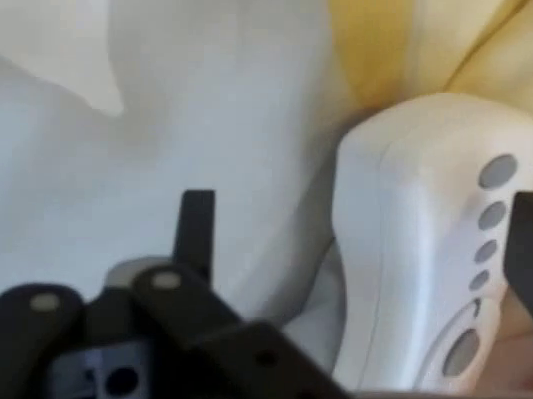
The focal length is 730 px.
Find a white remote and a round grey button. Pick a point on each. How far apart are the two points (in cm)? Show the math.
White remote: pixel (440, 157), depth ≈ 15.4 cm
Round grey button: pixel (466, 345), depth ≈ 18.1 cm
Gap in the image plane ≈ 4.9 cm
Depth gap = 18.1 - 15.4 = 2.7 cm
Total distance = √(gap in the image plane² + depth gap²) = √(4.9² + 2.7²) = 5.6 cm
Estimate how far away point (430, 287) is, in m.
0.164
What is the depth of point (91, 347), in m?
0.111
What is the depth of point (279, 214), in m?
0.201
